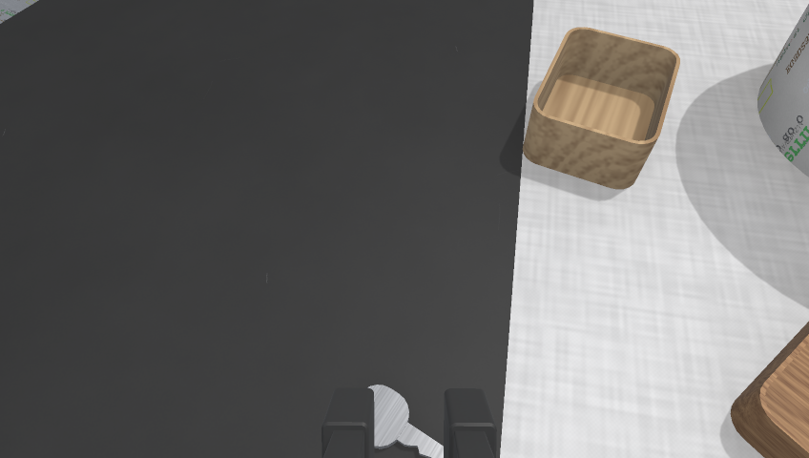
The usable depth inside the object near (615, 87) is 2.8 centimetres.
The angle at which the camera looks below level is 55 deg.
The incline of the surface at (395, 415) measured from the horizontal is 0 deg.
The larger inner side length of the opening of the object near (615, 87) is 6.6 centimetres.
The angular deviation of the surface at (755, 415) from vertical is 0 deg.
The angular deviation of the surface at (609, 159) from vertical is 0 deg.
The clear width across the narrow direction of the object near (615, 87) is 5.1 centimetres.
